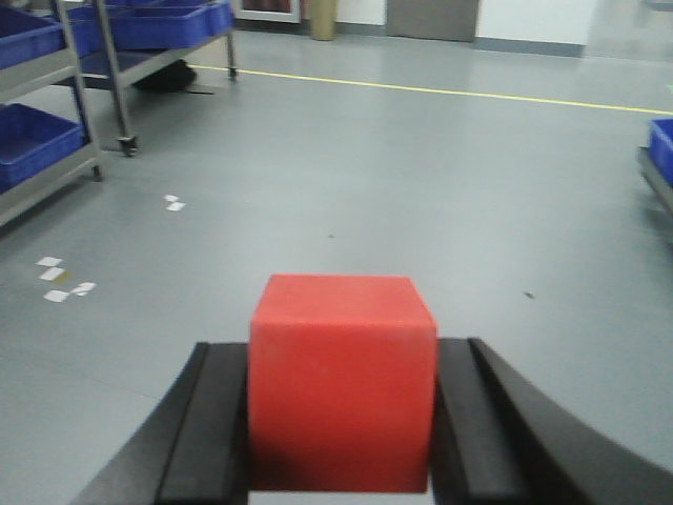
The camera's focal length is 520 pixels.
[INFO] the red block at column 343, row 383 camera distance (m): 0.10
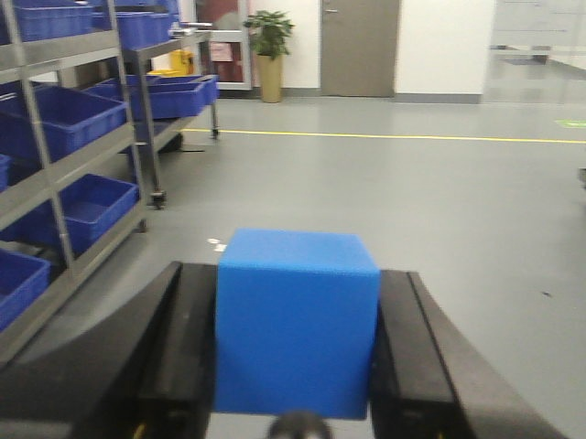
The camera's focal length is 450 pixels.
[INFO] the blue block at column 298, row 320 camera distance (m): 0.09
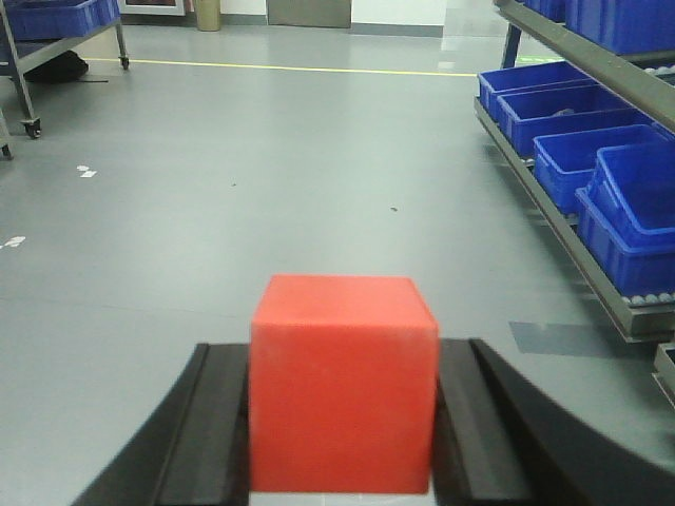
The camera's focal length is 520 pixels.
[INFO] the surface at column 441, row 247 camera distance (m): 1.89
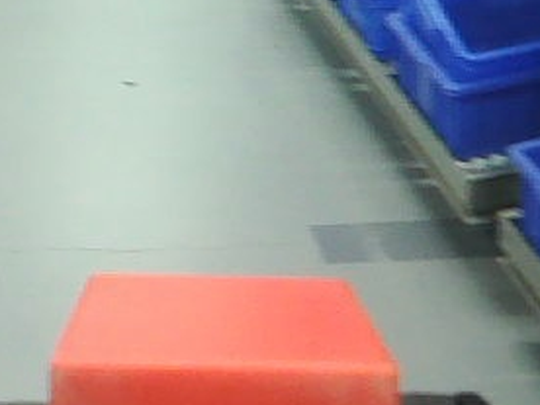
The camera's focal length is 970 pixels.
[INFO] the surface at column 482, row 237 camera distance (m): 1.92
